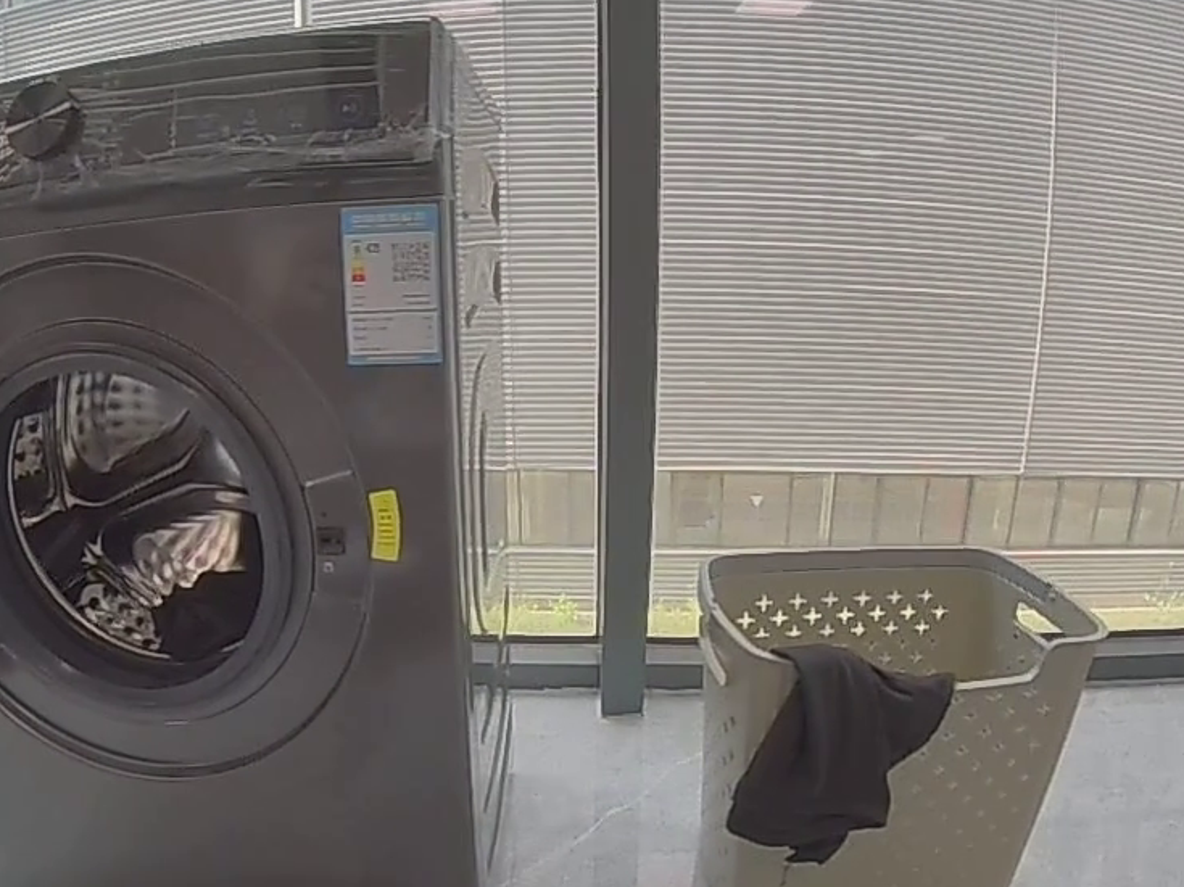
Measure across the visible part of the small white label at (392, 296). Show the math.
Real span ~ 11.0 cm
Endpoints: (389, 205), (395, 363)
Span in the image = sqrt((395 - 389)**2 + (363 - 205)**2) = 158 px
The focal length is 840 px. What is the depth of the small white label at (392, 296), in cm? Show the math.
Depth = focal length * real span / span in the image = 840 * 11.0 / 158 = 58.5 cm
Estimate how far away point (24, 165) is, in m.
0.538
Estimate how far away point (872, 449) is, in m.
1.260
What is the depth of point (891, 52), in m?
1.060
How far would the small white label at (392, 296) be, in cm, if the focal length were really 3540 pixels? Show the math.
Depth = focal length * real span / span in the image = 3540 * 11.0 / 158 = 246.5 cm
